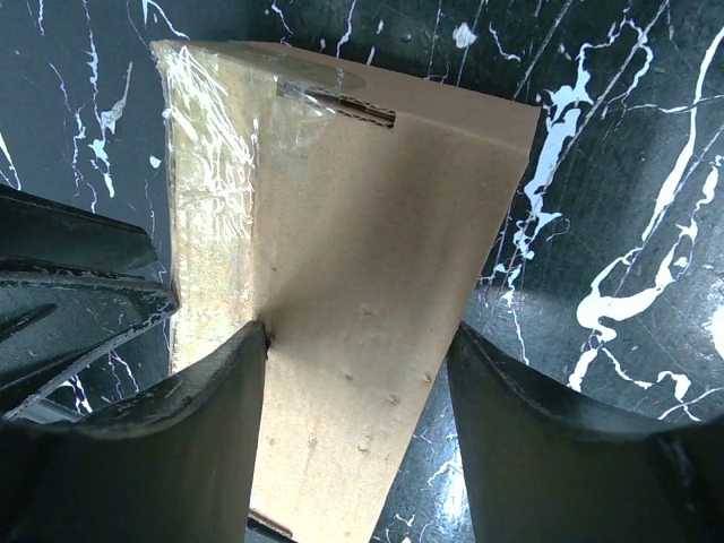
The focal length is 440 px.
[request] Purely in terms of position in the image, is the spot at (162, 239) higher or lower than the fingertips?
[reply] higher
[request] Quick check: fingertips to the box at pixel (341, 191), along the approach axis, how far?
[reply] 0.7 centimeters
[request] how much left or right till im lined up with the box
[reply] left by 0.5 centimeters
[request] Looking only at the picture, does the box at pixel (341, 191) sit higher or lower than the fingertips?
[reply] higher
